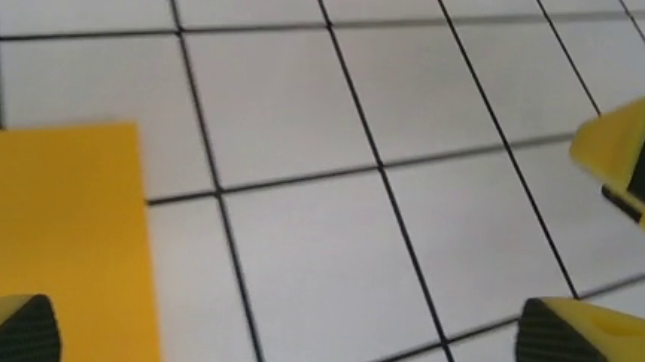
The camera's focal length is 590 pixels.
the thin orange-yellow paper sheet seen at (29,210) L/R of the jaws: Left.
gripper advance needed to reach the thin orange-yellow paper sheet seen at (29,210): 5.9 inches.
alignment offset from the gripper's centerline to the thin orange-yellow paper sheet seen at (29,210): 4.6 inches to the left and 3.5 inches down.
